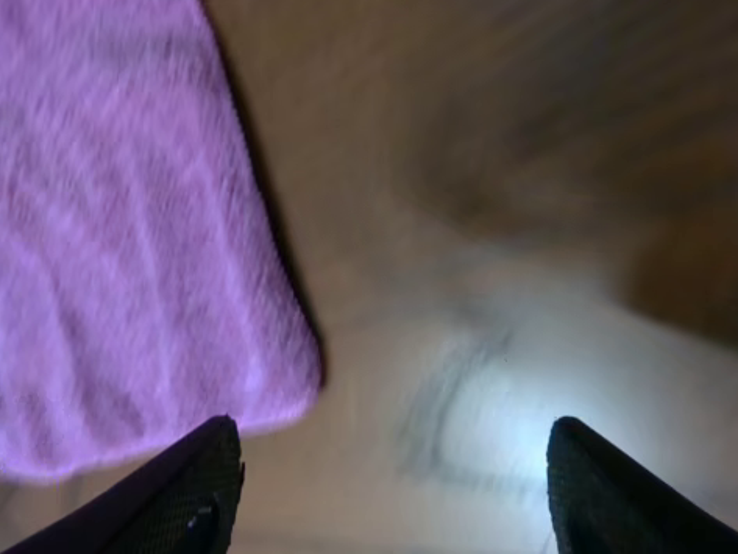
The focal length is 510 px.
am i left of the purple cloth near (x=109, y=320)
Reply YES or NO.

NO

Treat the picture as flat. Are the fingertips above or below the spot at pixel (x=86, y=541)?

Above

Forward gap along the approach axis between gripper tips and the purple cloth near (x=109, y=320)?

Approx. 11.1 centimetres

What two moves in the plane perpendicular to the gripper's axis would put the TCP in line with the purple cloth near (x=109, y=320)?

Left by 11.7 centimetres; down by 3.6 centimetres

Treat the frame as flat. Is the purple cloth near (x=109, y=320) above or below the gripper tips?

Above

